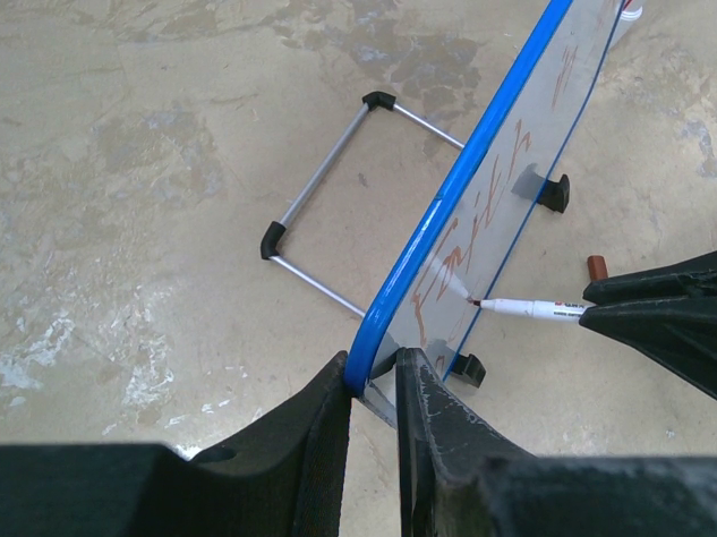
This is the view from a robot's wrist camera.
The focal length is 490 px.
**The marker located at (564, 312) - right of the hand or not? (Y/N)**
Y

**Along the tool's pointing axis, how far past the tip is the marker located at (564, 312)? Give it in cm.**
7.1

